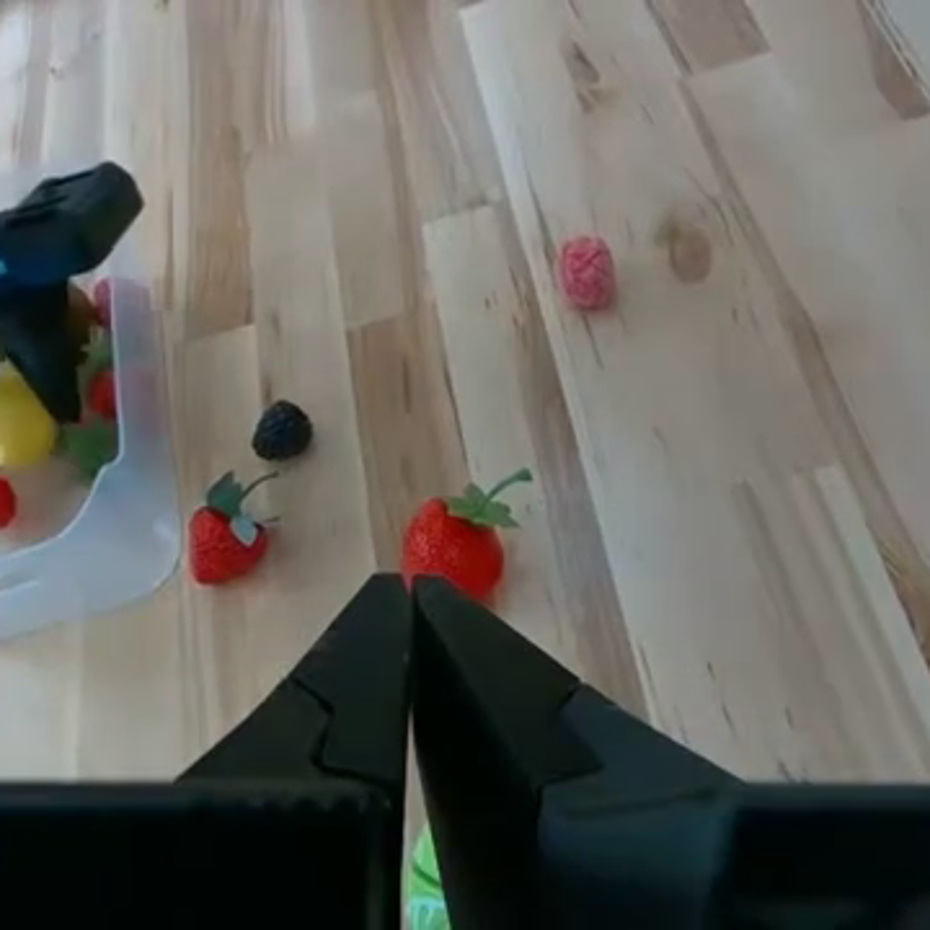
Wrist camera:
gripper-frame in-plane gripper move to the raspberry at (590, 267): Right by 9 cm, up by 2 cm
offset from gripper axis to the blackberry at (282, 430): Left by 4 cm, down by 5 cm
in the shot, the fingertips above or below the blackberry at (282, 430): Below
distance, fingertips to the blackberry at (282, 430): 25 cm
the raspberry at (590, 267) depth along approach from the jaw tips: 26 cm
